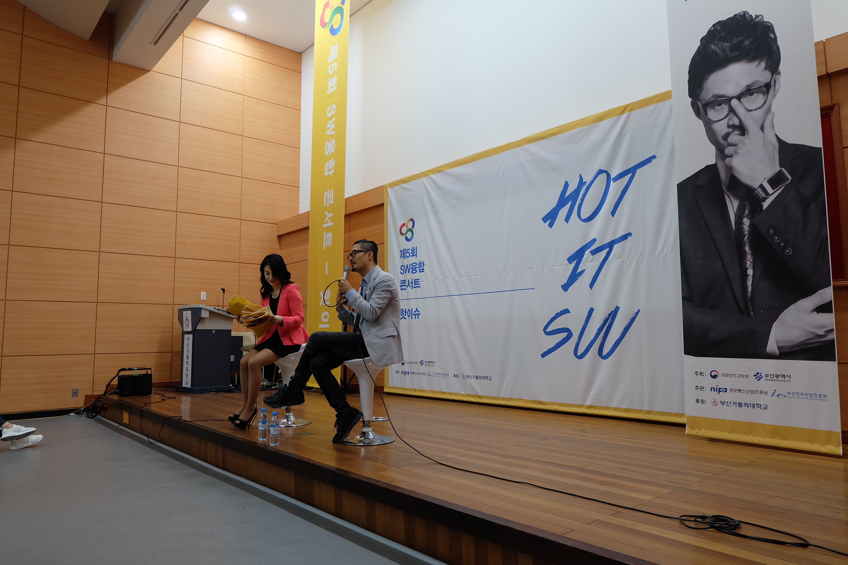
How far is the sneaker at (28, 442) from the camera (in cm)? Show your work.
Opposite edges: (10, 446), (42, 436)
Real size parallel to the image plane ≈ 31.3 cm
Size in the image = √((42 - 10)² + (446 - 436)²) = 34 px
Focal length ≈ 570 px
Distance from the camera = focal length × real size / size in the image = 570 × 31.3 / 34 = 524.7 cm
